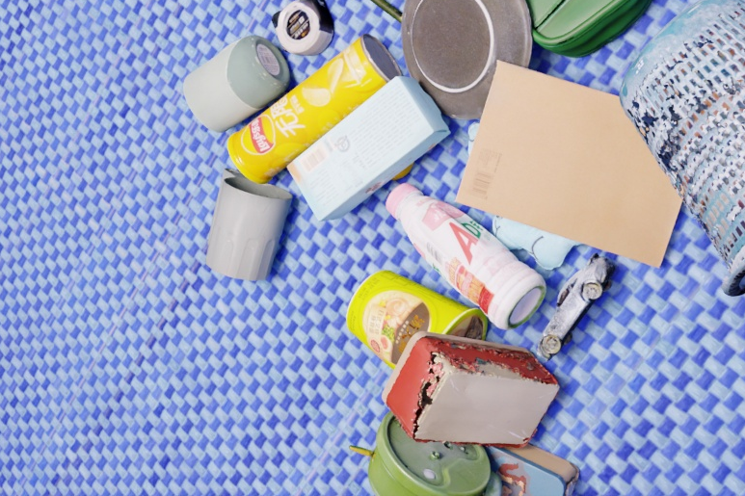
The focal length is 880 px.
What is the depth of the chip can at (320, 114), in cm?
101.5
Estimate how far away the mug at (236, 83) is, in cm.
106.5
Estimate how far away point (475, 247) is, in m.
0.896
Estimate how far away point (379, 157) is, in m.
0.934
